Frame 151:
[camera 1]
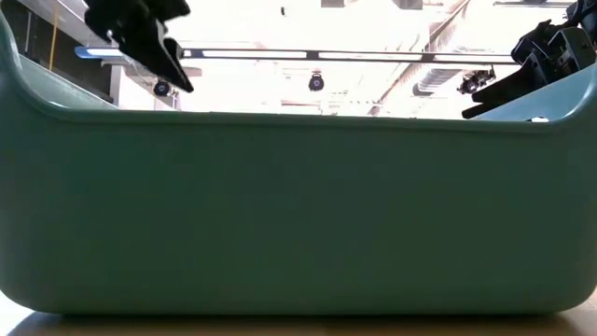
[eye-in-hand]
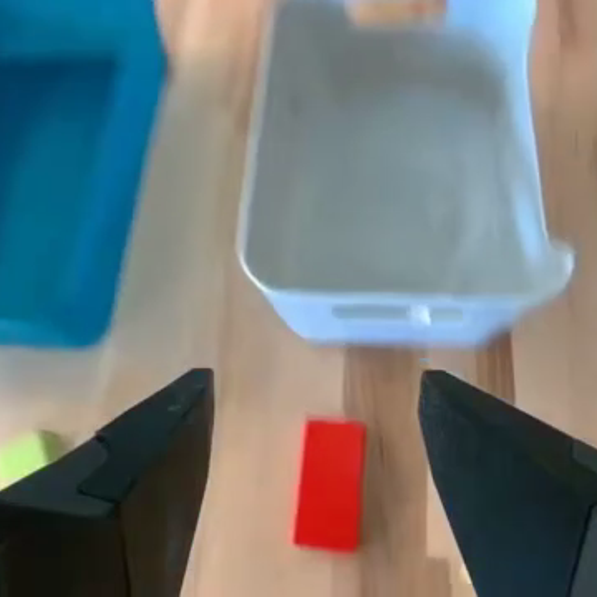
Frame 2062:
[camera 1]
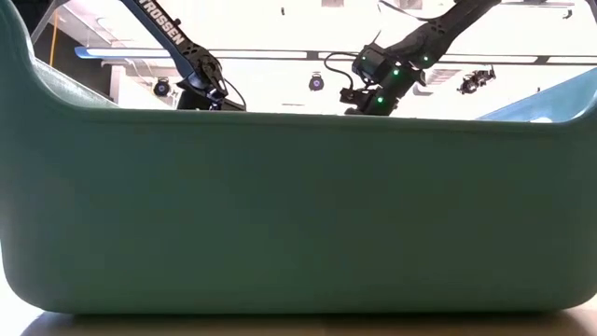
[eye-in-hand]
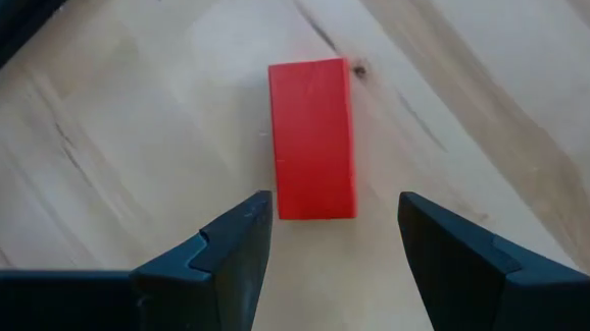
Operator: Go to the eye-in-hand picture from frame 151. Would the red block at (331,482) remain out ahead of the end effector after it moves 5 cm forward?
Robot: Yep
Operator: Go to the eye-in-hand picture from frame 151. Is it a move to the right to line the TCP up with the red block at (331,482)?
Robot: Yep
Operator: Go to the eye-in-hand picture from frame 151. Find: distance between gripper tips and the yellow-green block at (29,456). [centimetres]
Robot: I'd put it at 23.5 cm.
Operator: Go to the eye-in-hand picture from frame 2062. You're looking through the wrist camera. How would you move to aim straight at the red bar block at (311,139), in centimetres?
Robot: It needs 1.0 cm left and 1.7 cm up.
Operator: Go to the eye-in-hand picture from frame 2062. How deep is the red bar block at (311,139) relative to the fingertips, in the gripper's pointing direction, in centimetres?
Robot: 2.3 cm along the approach axis.
